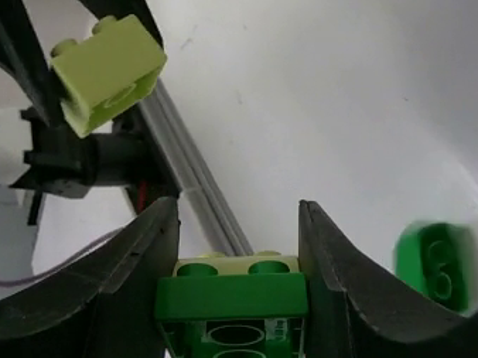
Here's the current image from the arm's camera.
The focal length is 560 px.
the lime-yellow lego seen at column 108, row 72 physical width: 32 mm
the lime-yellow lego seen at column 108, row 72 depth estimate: 174 mm
